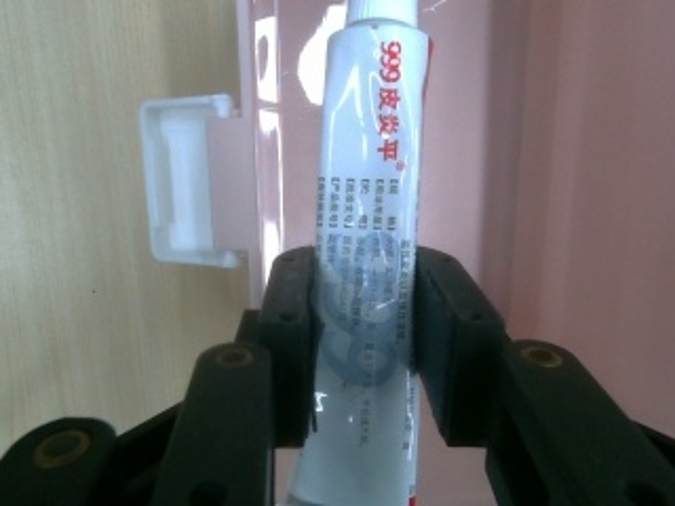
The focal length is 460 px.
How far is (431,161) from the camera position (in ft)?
0.827

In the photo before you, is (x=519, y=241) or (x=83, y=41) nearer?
(x=83, y=41)

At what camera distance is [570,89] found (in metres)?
0.230

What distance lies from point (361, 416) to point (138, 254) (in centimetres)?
18.6

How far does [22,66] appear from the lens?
0.669 feet

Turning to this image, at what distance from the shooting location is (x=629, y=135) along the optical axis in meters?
0.197

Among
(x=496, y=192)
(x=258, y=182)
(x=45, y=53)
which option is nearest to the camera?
(x=258, y=182)

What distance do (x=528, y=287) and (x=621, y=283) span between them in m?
0.063

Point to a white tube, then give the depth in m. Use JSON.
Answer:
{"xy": [370, 211], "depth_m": 0.077}

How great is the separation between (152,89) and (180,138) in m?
0.113

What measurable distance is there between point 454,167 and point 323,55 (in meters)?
0.092

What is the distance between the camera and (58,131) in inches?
8.38

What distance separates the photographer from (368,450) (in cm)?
8.5

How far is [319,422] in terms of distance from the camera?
0.283 ft

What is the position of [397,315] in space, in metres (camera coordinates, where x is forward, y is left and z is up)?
(0.083, -0.011, -0.011)

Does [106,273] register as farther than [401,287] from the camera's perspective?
Yes

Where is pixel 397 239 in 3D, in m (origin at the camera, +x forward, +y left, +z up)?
(0.079, -0.010, 0.002)

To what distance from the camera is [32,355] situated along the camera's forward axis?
9.21 inches
